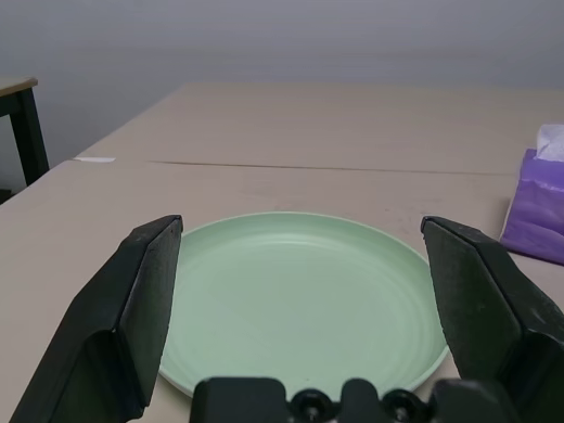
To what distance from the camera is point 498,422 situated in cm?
5.8

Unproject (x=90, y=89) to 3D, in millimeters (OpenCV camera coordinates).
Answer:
(-713, -455, 1553)

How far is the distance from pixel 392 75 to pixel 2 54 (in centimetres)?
140.9

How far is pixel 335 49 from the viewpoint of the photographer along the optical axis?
1426 mm

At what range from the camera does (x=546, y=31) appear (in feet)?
4.43

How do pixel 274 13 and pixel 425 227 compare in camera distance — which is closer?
pixel 425 227

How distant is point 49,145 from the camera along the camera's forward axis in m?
1.66

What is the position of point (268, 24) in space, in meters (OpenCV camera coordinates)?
(-0.046, -0.625, 1.405)

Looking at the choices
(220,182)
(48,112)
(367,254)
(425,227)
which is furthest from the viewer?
(48,112)

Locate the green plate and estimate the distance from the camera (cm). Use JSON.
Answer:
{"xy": [299, 303], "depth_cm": 27.7}

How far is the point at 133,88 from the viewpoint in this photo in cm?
153.9

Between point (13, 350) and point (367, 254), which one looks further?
point (367, 254)

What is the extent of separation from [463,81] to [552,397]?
5.119 feet

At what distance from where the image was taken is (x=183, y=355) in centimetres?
23.2

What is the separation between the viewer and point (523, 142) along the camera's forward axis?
613 mm

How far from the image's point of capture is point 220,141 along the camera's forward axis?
24.38 inches

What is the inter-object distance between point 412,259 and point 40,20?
1.65 m

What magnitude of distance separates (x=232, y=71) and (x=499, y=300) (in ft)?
4.95
